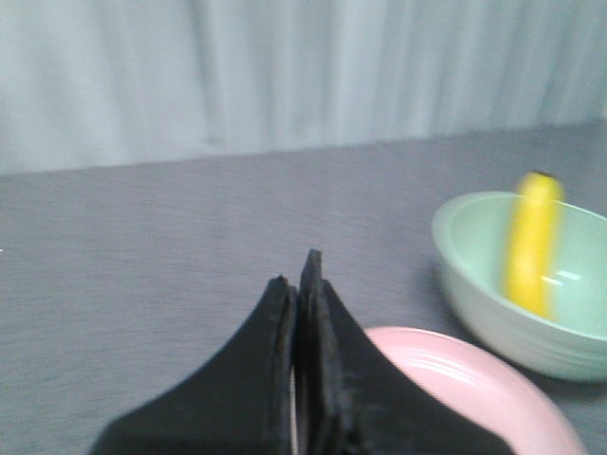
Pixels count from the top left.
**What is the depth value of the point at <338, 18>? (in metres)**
Around 0.696m.

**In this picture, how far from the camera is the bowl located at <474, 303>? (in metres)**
Around 0.383m.

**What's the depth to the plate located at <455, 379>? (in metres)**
Around 0.391m.

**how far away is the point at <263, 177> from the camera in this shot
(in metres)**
Around 0.690m.

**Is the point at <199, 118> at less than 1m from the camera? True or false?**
True.

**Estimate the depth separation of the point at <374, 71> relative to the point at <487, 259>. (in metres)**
Around 0.248m.

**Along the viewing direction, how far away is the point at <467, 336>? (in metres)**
Around 0.441m.

